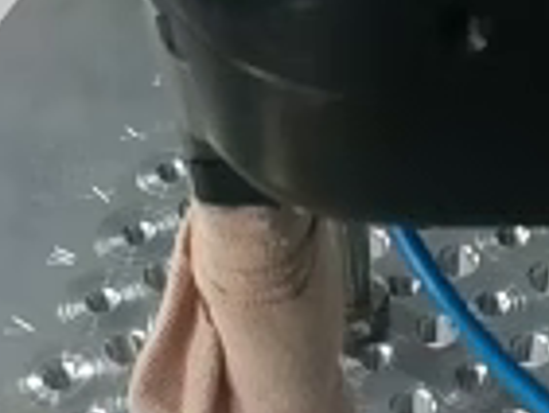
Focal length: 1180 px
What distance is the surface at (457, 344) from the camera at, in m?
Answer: 0.24 m
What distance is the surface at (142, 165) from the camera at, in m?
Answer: 0.28 m
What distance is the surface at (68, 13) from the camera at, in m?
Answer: 0.33 m
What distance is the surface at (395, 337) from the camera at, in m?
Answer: 0.24 m
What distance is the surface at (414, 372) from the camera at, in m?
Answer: 0.24 m
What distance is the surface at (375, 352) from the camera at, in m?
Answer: 0.24 m
